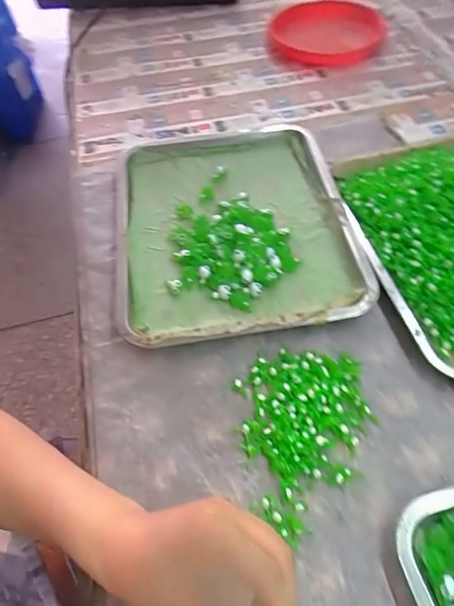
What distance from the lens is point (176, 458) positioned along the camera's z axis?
14.36 inches

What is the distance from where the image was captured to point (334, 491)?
0.339 metres

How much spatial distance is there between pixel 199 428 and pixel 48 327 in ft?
3.492

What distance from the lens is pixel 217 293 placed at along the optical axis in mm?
446

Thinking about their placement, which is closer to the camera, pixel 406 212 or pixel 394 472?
pixel 394 472

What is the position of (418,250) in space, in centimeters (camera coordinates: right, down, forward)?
(19.7, -5.4, 43.1)

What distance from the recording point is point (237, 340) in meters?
0.419

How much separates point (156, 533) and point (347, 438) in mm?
179

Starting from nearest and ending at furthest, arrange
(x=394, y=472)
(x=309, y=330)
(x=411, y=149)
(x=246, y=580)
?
(x=246, y=580), (x=394, y=472), (x=309, y=330), (x=411, y=149)

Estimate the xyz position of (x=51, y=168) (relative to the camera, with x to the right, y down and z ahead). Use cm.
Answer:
(-69.9, -53.5, 168.5)

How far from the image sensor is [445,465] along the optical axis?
0.346 metres

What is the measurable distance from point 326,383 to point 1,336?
1.215 m

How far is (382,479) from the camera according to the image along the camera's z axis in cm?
34.4

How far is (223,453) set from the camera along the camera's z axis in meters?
0.365

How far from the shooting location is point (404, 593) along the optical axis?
302 mm

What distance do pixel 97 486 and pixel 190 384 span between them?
0.121 metres

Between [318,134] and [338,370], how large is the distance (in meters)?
0.347

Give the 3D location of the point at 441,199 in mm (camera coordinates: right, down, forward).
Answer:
(233, -113, 453)

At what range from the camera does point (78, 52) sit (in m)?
0.787

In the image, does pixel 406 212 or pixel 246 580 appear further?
pixel 406 212

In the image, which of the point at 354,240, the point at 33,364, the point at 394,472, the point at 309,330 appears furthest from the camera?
the point at 33,364

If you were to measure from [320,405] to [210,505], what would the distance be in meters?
0.151
